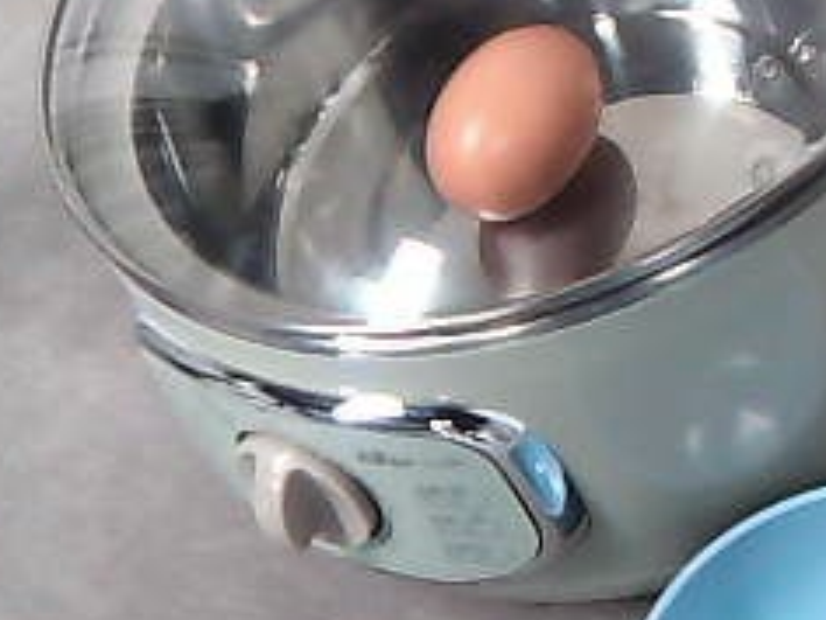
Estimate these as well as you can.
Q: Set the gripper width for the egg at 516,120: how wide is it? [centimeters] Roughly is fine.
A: 4 cm
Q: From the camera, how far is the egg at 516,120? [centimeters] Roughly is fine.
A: 41 cm
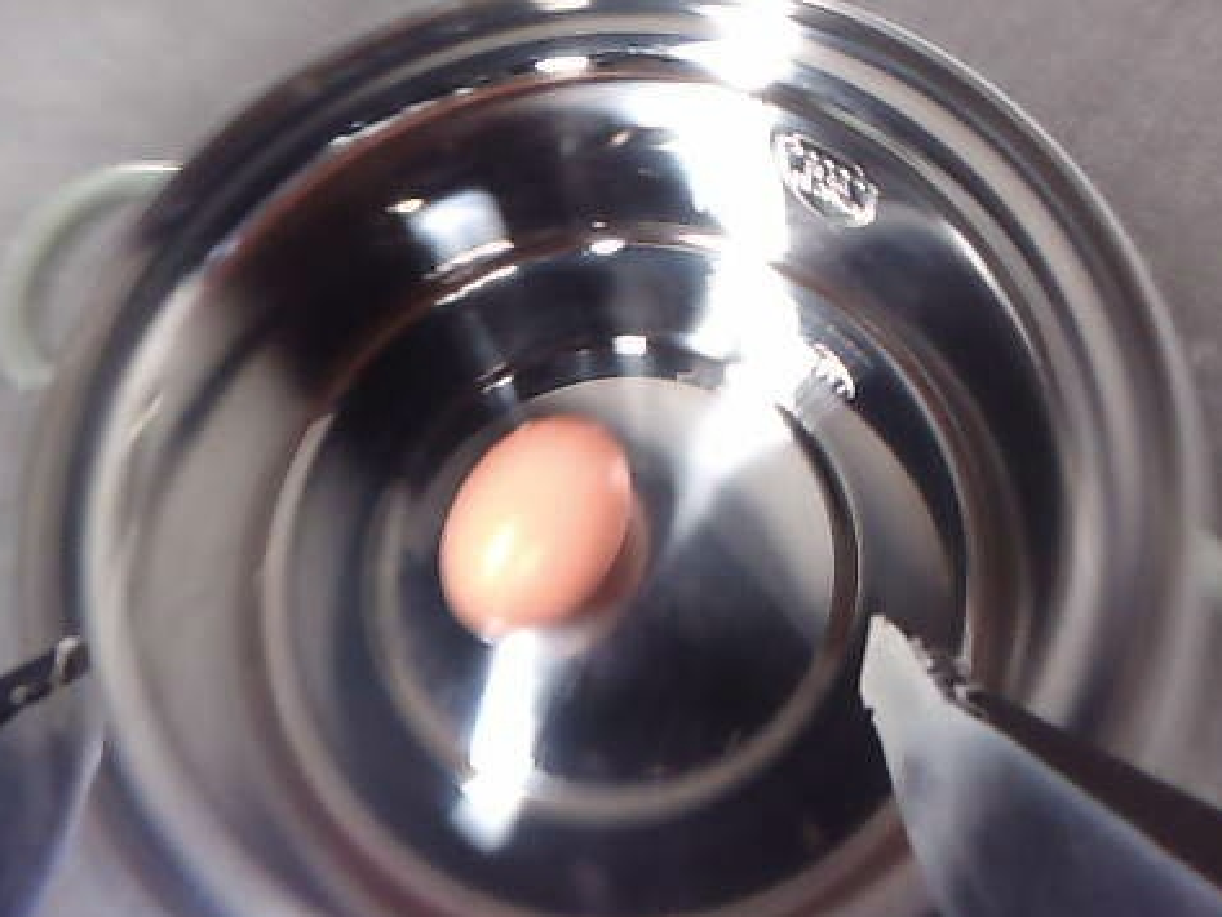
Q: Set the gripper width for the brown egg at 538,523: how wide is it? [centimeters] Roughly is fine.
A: 4 cm
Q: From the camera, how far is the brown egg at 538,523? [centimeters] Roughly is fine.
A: 28 cm
